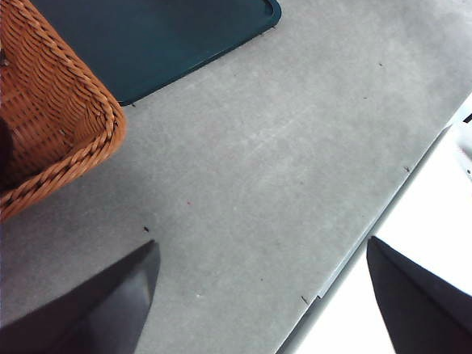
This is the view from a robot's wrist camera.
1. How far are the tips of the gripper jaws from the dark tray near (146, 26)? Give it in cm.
I estimate 34.8 cm.
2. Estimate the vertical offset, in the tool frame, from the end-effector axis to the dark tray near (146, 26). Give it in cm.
You'd move 6.8 cm up.
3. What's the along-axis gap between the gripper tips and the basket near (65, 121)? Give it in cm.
19.5 cm ahead.
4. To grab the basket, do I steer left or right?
Left, as far as I can tell.
